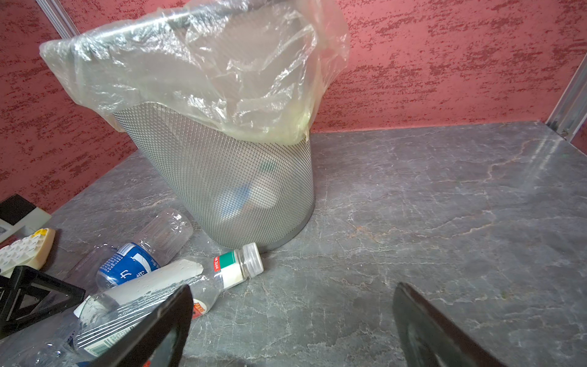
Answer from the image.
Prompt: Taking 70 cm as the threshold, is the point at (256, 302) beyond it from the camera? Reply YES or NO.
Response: NO.

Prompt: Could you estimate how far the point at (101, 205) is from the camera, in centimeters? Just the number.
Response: 51.1

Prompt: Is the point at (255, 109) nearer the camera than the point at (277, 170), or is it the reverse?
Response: point at (255, 109)

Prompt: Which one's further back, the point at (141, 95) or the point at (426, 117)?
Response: point at (426, 117)

